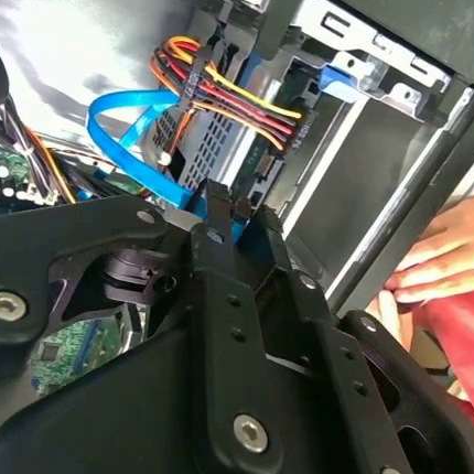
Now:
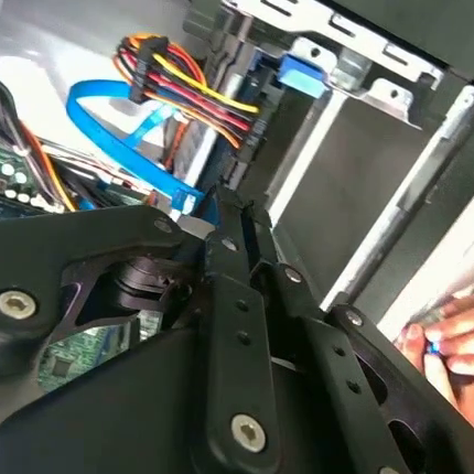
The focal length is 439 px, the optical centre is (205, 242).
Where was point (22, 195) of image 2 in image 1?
[6, 189]
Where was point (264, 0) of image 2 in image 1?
[323, 23]
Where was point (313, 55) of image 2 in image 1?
[349, 66]
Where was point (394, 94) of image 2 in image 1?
[407, 95]
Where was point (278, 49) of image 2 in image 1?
[320, 60]
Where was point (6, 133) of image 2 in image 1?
[7, 134]
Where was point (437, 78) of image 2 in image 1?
[445, 83]
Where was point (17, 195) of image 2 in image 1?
[0, 190]
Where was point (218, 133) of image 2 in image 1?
[260, 136]
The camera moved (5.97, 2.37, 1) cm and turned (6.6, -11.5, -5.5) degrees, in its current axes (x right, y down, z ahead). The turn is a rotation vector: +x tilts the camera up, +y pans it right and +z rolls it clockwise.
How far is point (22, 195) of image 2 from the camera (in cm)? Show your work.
In image 1: (6, 189)
Lens distortion: small
Corrected for the turn = (6, 189) rotated by (-6.6, 11.5, 5.5) degrees = (109, 228)
Parallax in x = 109 - 22 = 87 px
Pixels from centre = 109 - 205 = -96 px
Depth = (focal length * move right - pixels from centre * move ahead) / parallax = (439 * 5.97 - (-96) * 1) / 87 = (2620.83 - (-96)) / 87 = 2716.83 / 87 = 31.2 cm
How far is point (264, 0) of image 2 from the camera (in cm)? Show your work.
In image 1: (323, 23)
Lens distortion: small
Corrected for the turn = (323, 23) rotated by (-6.6, 11.5, 5.5) degrees = (435, 85)
Parallax in x = 435 - 264 = 171 px
Pixels from centre = 435 - 205 = 230 px
Depth = (focal length * move right - pixels from centre * move ahead) / parallax = (439 * 5.97 - 230 * 1) / 171 = (2620.83 - 230) / 171 = 2390.83 / 171 = 14.0 cm
